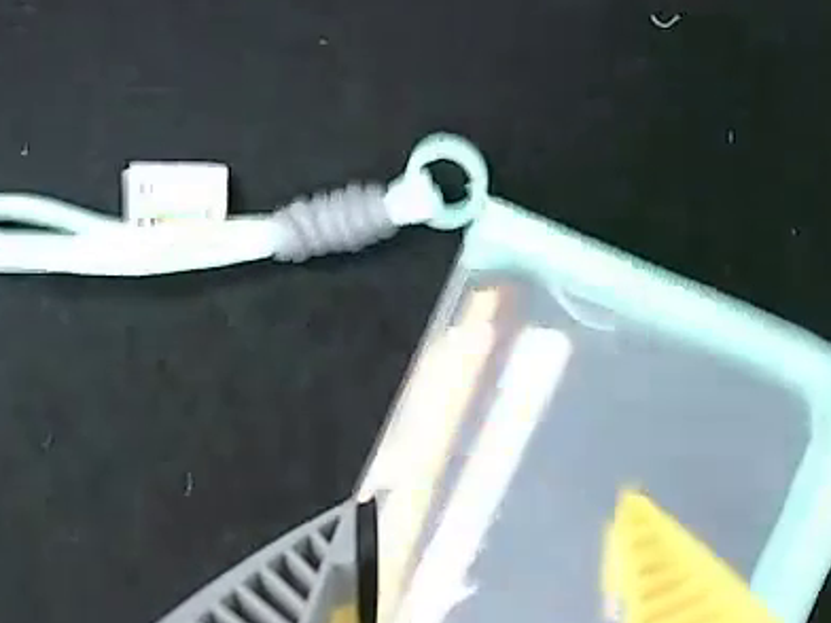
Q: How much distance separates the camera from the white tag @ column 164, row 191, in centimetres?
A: 28.0
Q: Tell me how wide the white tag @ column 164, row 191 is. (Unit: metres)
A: 0.017
